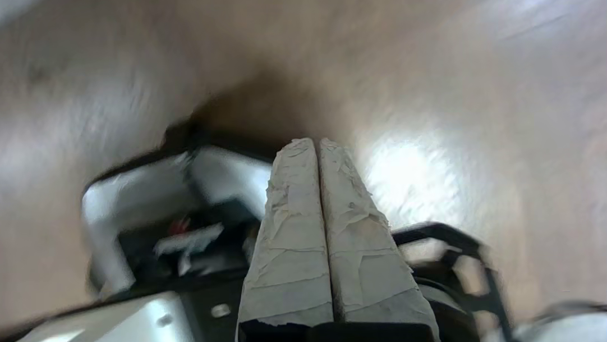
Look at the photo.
The point at (17, 46) sits 743 millimeters from the camera.
The point at (403, 194) and the point at (421, 55) sit about 303 millimeters from each other.
Behind the point at (403, 194), at a greater camera distance, sits the point at (24, 310), by 271 millimeters.
